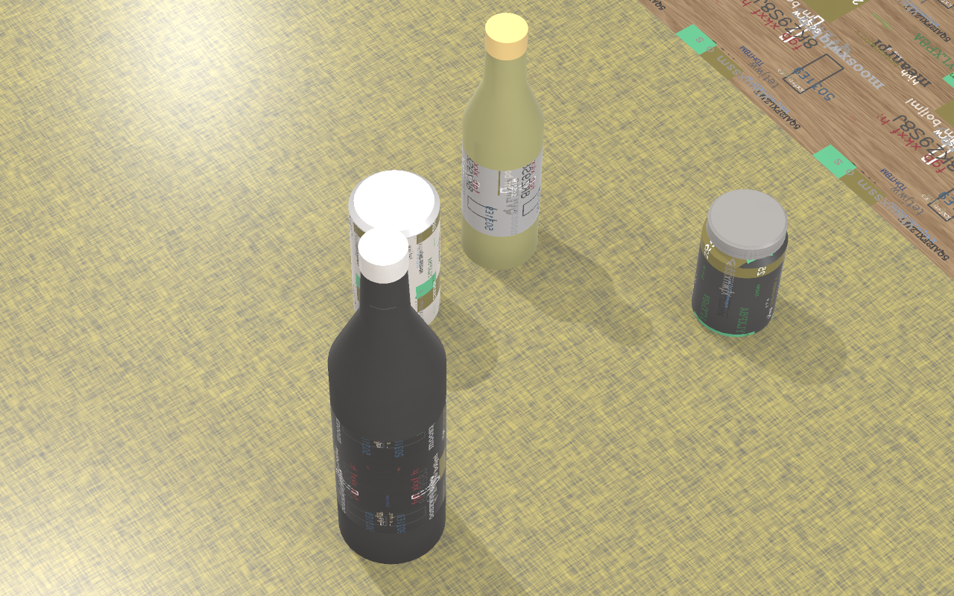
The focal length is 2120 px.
- viewer distance to the jar seen at (x=740, y=263): 1.53 m.
- viewer distance to point (x=395, y=445): 1.36 m.
- viewer distance to the bottle seen at (x=388, y=413): 1.33 m.
- viewer distance to point (x=507, y=222): 1.60 m.
- viewer distance to point (x=238, y=517): 1.50 m.
